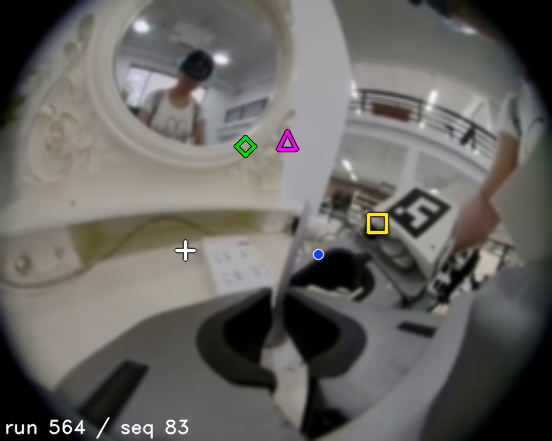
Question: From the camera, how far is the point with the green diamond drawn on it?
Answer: 323 millimetres.

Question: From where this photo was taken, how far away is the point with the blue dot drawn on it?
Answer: 160 millimetres.

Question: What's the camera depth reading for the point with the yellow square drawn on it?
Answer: 117 millimetres.

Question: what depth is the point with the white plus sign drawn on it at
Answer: 211 millimetres.

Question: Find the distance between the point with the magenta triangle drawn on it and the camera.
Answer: 444 millimetres.

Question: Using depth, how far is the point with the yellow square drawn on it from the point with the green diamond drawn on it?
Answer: 349 millimetres.

